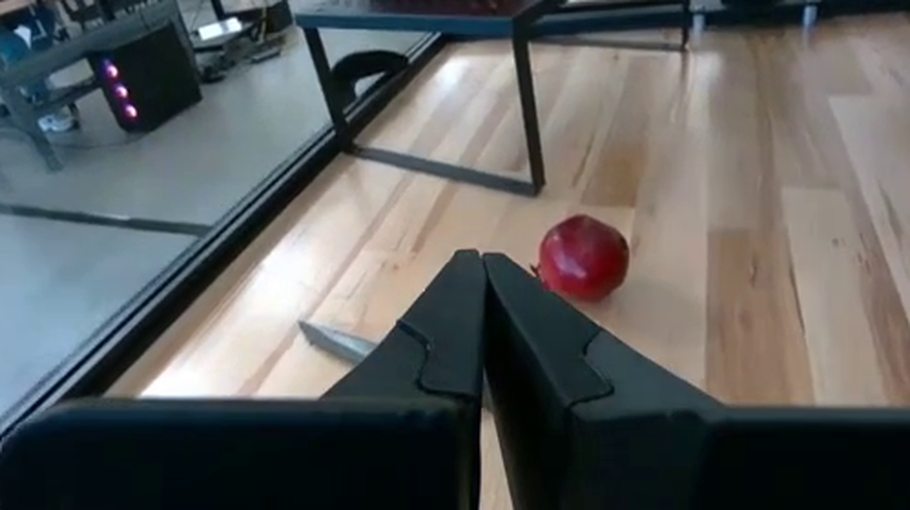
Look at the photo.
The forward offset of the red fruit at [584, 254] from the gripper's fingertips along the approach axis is 7 inches.
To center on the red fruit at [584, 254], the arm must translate right.
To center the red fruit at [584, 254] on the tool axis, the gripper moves 3 inches right and 3 inches down.
